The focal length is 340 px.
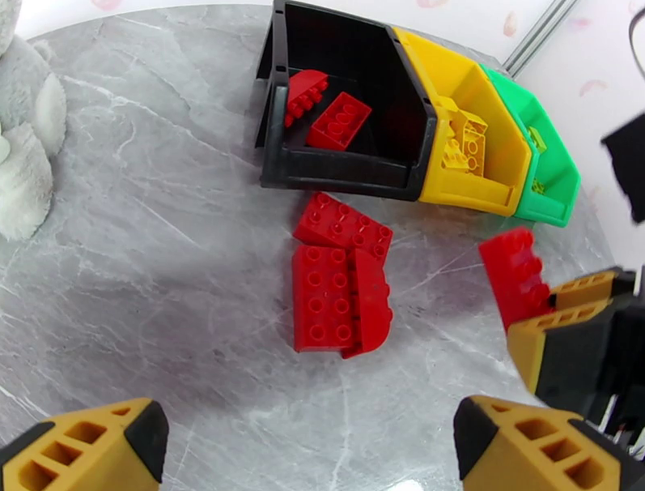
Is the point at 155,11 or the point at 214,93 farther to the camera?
the point at 155,11

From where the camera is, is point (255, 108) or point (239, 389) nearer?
point (239, 389)

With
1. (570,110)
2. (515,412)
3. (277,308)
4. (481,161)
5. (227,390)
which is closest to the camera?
(515,412)

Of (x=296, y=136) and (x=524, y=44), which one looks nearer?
(x=296, y=136)

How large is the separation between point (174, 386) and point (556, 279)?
1.303ft

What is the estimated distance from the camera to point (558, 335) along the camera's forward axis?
12.3 centimetres

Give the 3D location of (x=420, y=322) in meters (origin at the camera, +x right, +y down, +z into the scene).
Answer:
(0.073, 0.056, 0.241)

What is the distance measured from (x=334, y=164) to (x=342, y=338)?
0.112m

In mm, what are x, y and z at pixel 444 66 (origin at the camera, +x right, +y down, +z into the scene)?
(137, -198, 320)

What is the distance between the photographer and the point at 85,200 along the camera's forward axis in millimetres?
195

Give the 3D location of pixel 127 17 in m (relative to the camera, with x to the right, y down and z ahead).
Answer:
(-0.240, -0.288, 0.291)

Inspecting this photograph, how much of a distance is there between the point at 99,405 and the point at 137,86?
0.864 feet

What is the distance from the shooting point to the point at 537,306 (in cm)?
15.9

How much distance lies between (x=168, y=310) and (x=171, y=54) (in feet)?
0.851

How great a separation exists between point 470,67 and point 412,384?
33.5 centimetres

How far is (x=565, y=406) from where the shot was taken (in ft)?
0.387

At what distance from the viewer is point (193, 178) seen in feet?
0.754

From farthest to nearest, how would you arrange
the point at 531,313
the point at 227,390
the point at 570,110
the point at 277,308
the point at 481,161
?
the point at 570,110 → the point at 481,161 → the point at 277,308 → the point at 227,390 → the point at 531,313

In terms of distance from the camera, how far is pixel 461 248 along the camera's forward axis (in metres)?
0.287

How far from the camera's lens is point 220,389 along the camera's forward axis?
0.179 metres

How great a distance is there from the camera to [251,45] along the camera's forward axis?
31.9cm

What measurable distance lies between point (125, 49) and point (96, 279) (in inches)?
10.11

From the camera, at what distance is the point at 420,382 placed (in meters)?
0.220
